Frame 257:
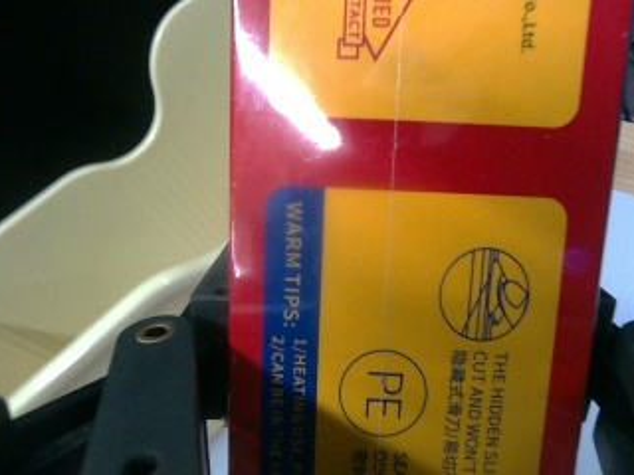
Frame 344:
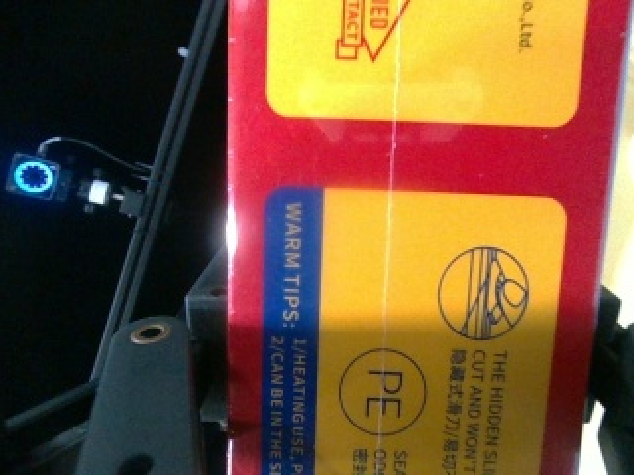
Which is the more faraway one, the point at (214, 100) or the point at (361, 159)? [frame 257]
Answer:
I think the point at (214, 100).
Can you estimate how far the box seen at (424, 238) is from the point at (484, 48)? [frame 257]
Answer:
My estimate is 2.9 centimeters.
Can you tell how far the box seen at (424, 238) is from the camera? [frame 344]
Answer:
Depth: 6.6 centimeters.
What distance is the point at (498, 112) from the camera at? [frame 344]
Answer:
About 6.2 centimeters.
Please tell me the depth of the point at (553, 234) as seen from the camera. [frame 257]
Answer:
About 6.4 centimeters from the camera.
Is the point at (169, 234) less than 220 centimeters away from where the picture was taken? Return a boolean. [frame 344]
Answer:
True
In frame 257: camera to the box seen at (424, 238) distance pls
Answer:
Close to 6.6 centimeters.
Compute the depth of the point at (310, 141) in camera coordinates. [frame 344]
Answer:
Its depth is about 6.5 centimeters.
